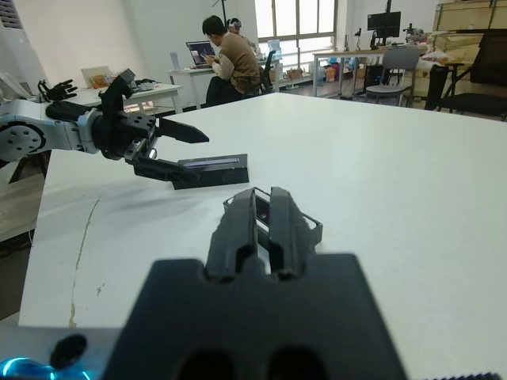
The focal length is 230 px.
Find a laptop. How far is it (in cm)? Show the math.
Location: (201, 49)
Edges: (192, 57), (212, 49)
Apparent size = sqrt((212 - 192)**2 + (57 - 49)**2) = 22 px
Real size ~ 27.5 cm
Distance from the camera = focal length * real size / apparent size = 230 * 27.5 / 22 = 287.5 cm
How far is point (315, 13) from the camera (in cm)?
420.2
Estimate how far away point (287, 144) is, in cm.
49.0
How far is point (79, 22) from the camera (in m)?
2.568
